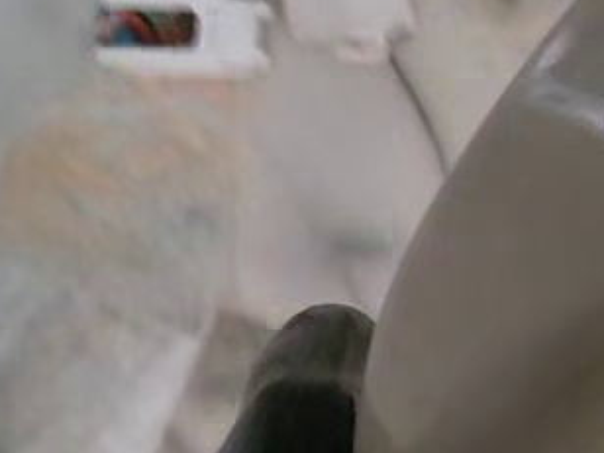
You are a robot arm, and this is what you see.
### What's the distance between point (153, 120) and point (348, 226)? Measure in millimeters.
186

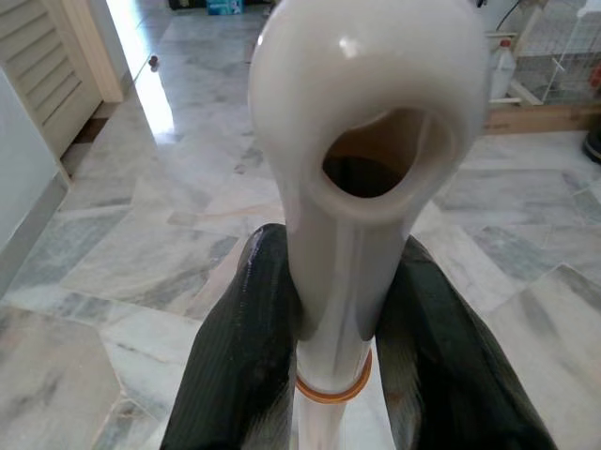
### What's the distance between point (352, 374) and point (28, 397)? Measure in millimeters.
1050

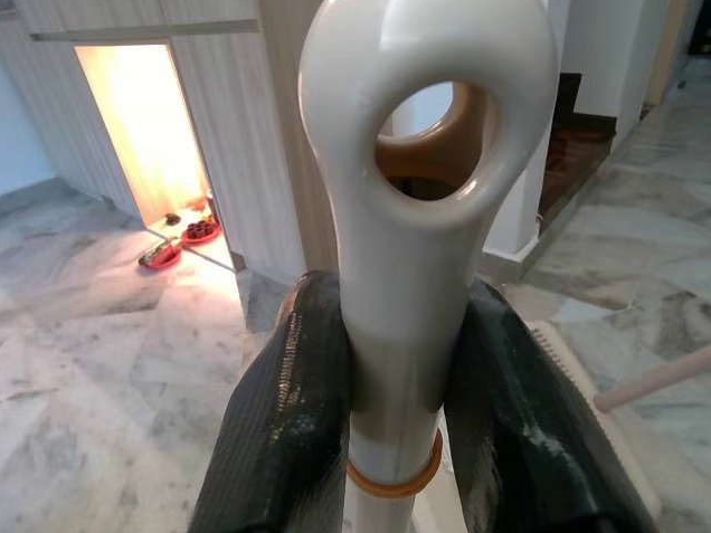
### What's the distance between point (641, 363) and the cream broom handle at (417, 278)? Measure in millimeters.
1263

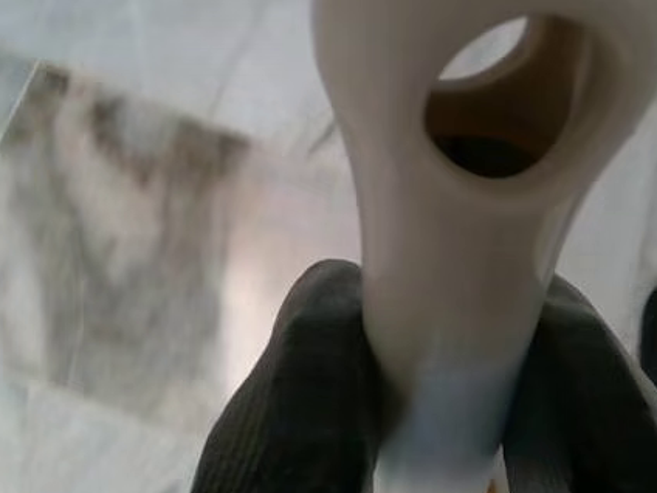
### What's the distance between point (127, 30) and the white broom handle at (460, 349)? Measure in millimeters.
707

